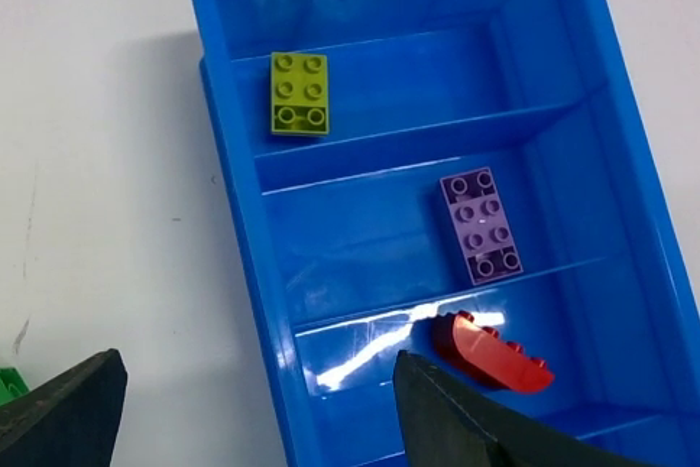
(1) If the yellow-green lego near (298, 73) were shoved sideways into the red lego near (475, 350), which side of the yellow-green lego near (298, 73) would take the hit, left or right, as the camera sees it?
Solution: right
(2) In which direction, rightward or leftward from the camera, would a sideways sweep of the yellow-green lego near (298, 73) bring it into contact with the purple lego near (475, 206)?
Solution: rightward
(3) If you read the image row by row starting at the top edge, which of the purple lego near (475, 206) or the red lego near (475, 350) comes up first?
Solution: the purple lego
(4) Suppose two copies of the purple lego near (475, 206) slid sideways at the same speed in opposite directions. Which way, right or left, is the one that exits the photo first going?
Solution: right
(5) Is there more horizontal room between the red lego near (475, 350) and the right edge of the photo than between it and the left edge?
Solution: no
